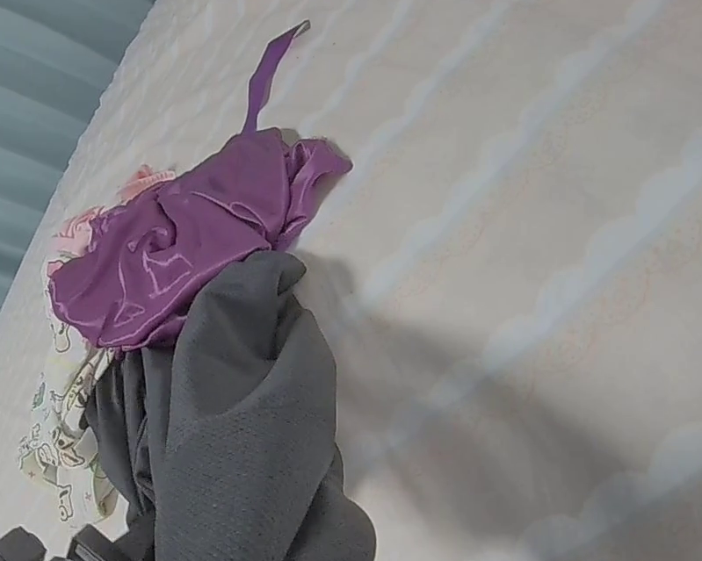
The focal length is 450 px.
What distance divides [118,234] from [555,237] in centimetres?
28.5

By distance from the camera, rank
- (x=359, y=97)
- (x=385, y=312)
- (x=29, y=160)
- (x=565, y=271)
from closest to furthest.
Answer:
(x=565, y=271) < (x=385, y=312) < (x=359, y=97) < (x=29, y=160)

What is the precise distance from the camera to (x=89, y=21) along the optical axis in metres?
1.20

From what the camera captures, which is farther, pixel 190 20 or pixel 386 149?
pixel 190 20

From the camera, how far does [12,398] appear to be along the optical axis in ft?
2.42

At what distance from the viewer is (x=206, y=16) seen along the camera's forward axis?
65.2 centimetres

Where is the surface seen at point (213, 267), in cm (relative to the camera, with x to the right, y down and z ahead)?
(-9.1, -1.1, 30.6)

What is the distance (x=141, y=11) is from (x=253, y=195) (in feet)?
4.32

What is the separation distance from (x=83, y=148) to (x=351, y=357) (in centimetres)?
105.5

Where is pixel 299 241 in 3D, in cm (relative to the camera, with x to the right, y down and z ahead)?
(-3.4, -2.6, 32.0)

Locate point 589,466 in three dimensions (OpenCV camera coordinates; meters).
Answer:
(0.092, 0.060, 0.162)

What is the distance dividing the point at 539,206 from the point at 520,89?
0.241 ft

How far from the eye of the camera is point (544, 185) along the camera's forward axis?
0.742 ft

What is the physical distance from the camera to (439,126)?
0.28 m

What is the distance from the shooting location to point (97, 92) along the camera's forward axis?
1.32 meters

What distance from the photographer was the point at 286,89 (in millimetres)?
410

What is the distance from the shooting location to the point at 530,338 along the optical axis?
0.20m

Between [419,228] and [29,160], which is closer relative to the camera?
[419,228]

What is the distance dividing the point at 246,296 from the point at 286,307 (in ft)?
0.10

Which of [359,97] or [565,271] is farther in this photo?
[359,97]

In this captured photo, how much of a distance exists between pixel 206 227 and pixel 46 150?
4.627ft

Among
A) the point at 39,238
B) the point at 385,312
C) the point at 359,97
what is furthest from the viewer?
the point at 39,238

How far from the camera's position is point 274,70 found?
0.44 m
